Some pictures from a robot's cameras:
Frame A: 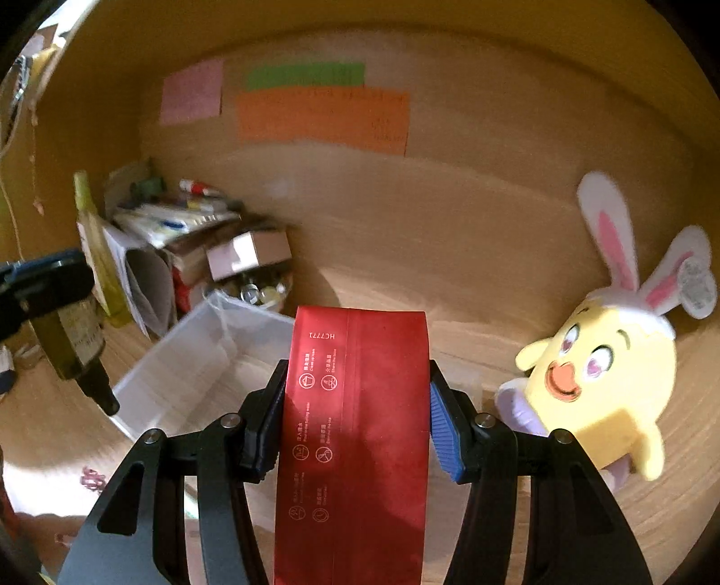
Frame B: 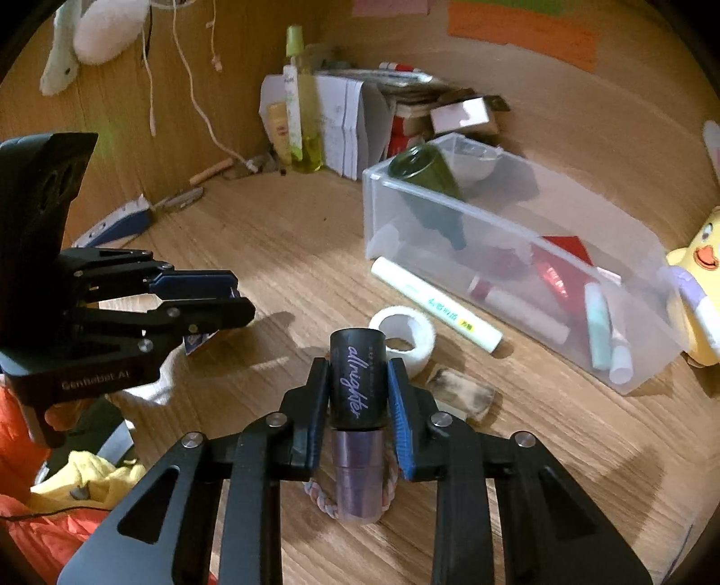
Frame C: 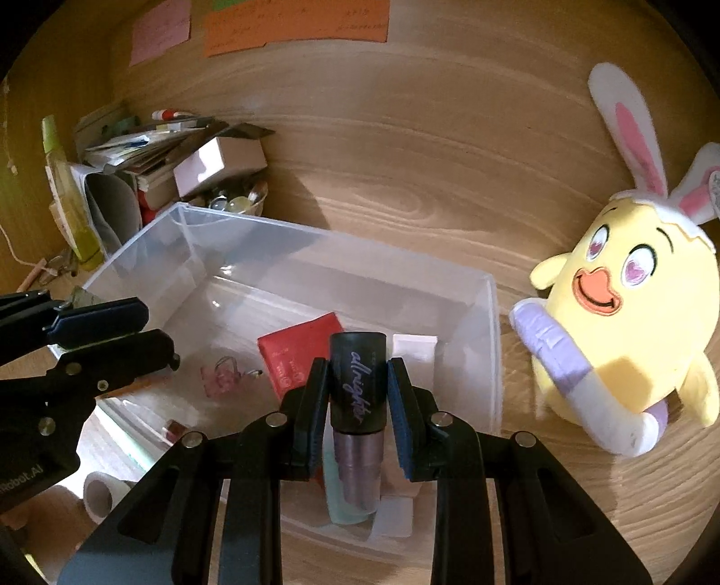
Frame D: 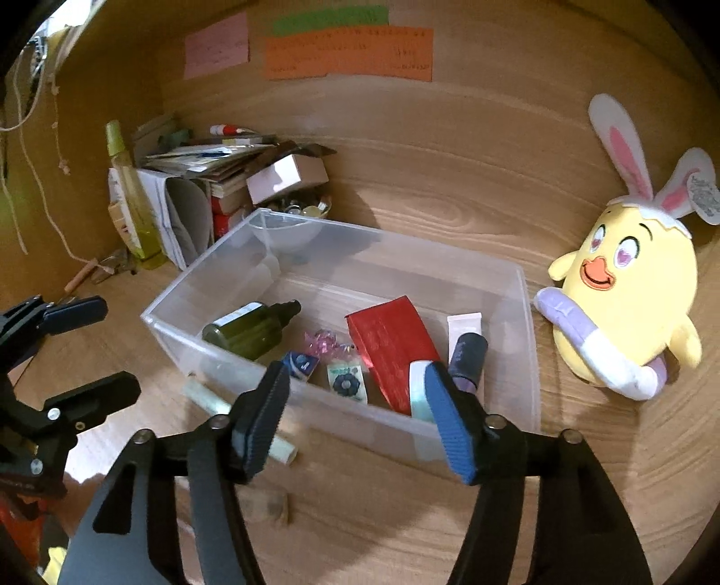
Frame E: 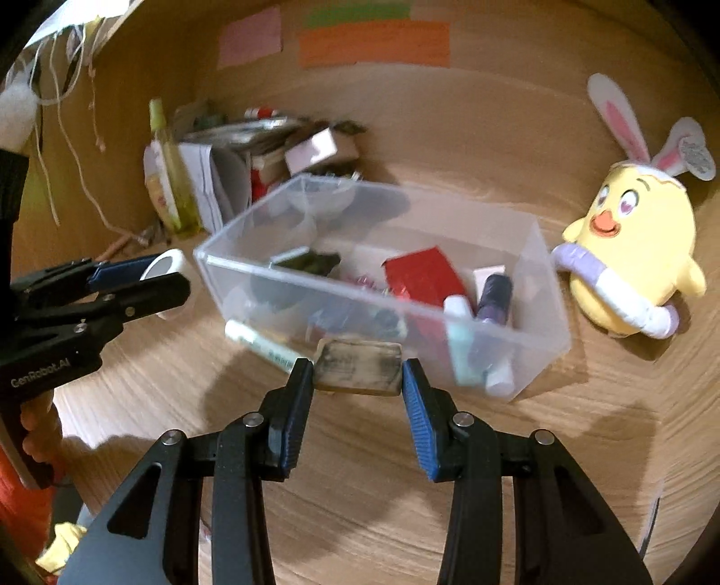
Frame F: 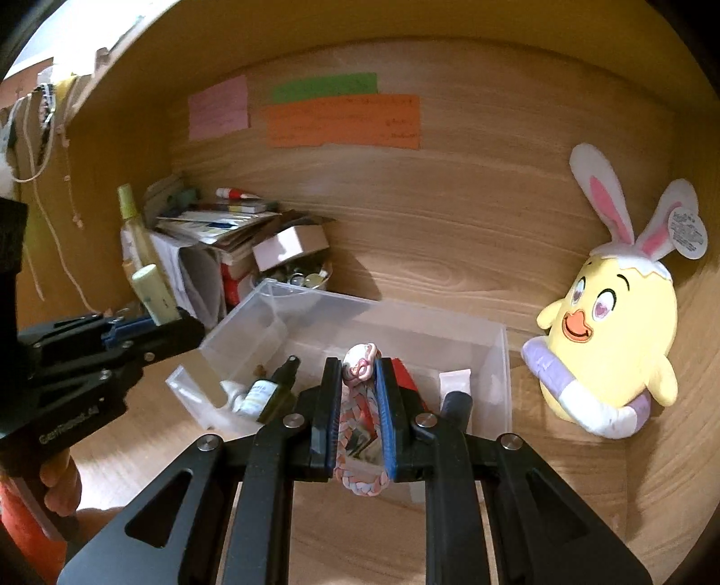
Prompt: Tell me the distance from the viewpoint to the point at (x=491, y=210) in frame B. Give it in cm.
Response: Roughly 27.8 centimetres.

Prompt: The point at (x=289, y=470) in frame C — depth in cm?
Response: The point at (x=289, y=470) in frame C sits about 6.5 centimetres away.

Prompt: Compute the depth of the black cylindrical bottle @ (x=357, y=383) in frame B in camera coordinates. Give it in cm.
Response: The black cylindrical bottle @ (x=357, y=383) in frame B sits about 10.8 centimetres away.

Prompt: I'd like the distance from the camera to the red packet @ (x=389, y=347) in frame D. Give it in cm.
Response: That's 21.1 centimetres.

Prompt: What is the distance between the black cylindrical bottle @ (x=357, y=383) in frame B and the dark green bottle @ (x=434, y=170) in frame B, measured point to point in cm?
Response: Roughly 13.5 centimetres.

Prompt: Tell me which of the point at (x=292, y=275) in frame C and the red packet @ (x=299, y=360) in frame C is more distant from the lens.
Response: Probably the point at (x=292, y=275) in frame C.

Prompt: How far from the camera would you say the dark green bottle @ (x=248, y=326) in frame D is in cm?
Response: It's about 19.2 centimetres away.

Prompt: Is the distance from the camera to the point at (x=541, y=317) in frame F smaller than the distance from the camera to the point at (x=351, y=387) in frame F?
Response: No.

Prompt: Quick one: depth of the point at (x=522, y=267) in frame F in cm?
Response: Estimated at 28.6 centimetres.

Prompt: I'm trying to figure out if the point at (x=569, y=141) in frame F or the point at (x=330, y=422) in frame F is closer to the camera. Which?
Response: The point at (x=330, y=422) in frame F is the nearer one.

